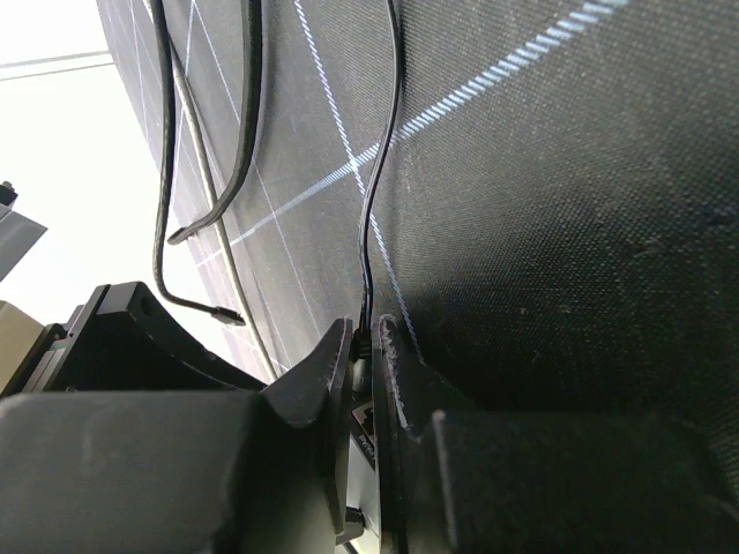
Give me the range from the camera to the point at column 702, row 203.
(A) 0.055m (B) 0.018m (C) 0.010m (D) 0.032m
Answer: (A)
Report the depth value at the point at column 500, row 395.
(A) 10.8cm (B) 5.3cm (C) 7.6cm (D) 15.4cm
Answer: (A)
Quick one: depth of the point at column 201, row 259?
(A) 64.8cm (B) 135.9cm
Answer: (A)
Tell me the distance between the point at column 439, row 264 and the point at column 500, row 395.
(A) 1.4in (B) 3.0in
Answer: (A)
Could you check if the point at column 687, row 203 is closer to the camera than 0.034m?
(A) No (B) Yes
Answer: (A)
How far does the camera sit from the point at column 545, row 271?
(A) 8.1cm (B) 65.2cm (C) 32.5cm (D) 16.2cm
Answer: (A)
